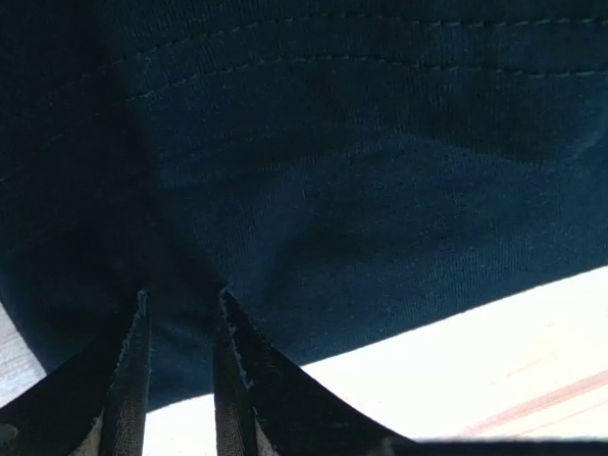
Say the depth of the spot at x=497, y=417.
around 23.2cm
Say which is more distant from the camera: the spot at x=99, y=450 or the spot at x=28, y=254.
the spot at x=28, y=254
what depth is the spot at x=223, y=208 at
around 14.0cm
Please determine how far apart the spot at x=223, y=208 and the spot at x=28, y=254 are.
around 4.2cm
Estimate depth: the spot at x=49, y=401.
around 8.1cm
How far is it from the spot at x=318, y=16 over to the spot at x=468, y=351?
around 11.9cm
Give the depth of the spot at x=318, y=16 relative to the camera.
around 12.7cm
